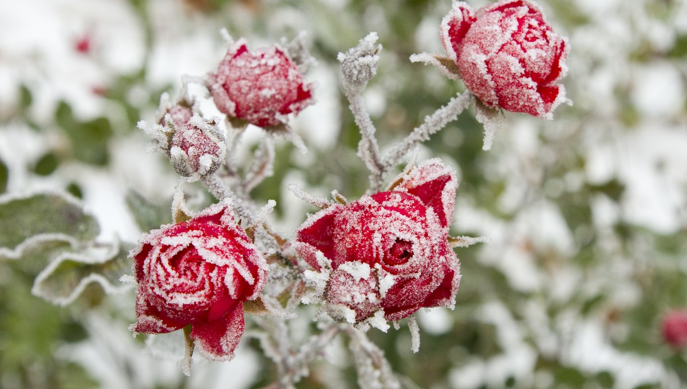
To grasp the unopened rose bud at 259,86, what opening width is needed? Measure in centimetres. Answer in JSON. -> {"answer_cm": 2.7}
